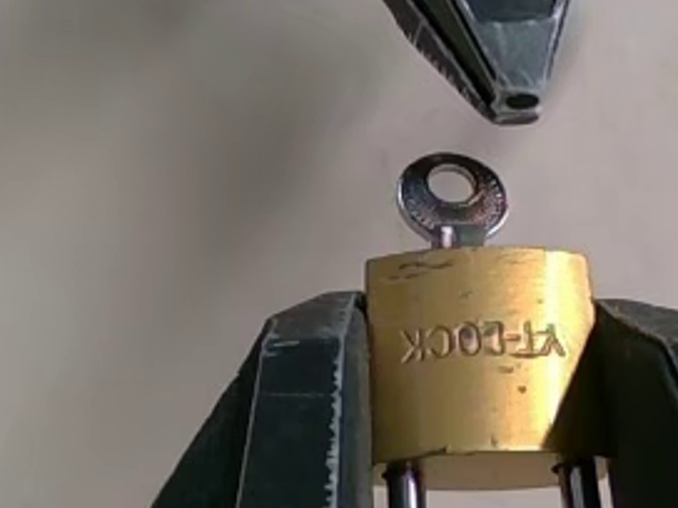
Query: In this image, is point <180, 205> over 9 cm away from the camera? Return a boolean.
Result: True
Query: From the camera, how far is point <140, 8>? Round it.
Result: Roughly 22 cm.
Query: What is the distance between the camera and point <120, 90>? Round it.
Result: Roughly 21 cm.
